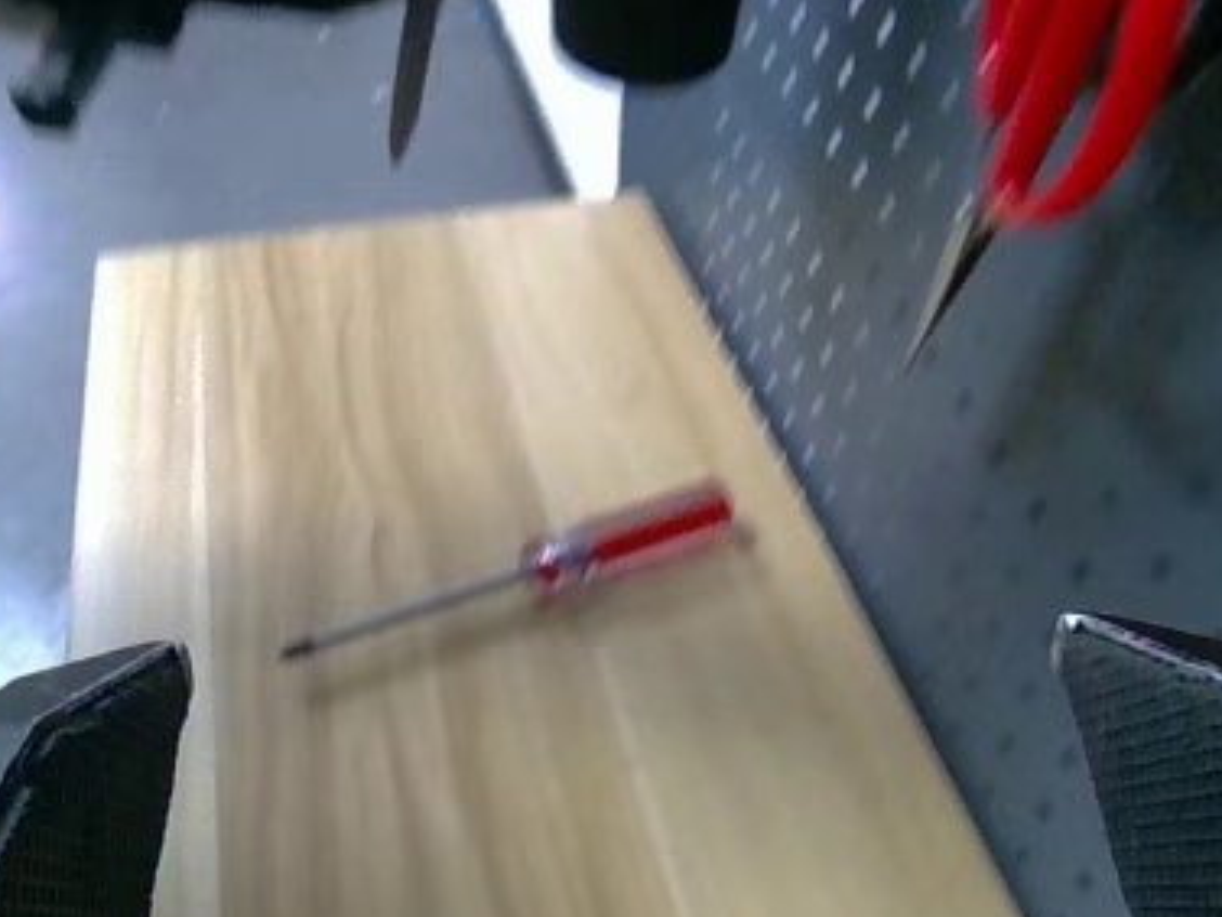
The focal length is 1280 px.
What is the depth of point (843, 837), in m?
0.401
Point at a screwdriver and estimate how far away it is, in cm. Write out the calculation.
Location: (680, 521)
Opposite edges: (280, 656), (733, 505)
Apparent span = √((733 − 280)² + (656 − 505)²) = 478 px
Actual span ≈ 18.2 cm
Depth = focal length × actual span ÷ apparent span = 1280 × 18.2 ÷ 478 = 48.7 cm
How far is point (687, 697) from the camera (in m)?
0.441
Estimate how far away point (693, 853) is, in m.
0.397
